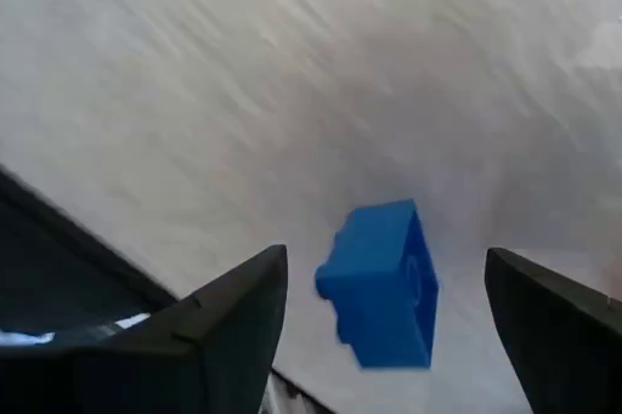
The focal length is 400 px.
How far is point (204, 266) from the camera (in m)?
0.149
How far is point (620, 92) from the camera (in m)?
0.084
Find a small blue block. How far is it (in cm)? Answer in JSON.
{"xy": [374, 278], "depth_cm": 8.7}
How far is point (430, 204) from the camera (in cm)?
11.0
